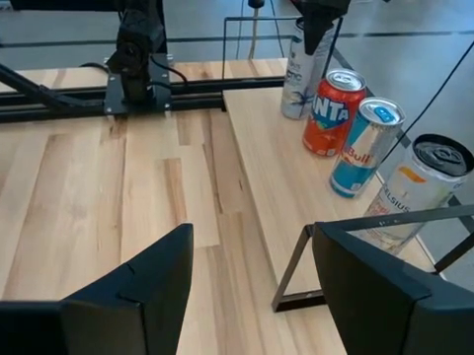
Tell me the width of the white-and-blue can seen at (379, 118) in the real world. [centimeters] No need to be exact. 5cm
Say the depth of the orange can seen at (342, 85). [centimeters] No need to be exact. 43cm
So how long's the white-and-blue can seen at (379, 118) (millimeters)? 139mm
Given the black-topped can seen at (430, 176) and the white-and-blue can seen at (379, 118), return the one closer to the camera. The black-topped can
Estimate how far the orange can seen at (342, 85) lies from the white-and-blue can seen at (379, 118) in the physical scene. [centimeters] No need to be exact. 9cm
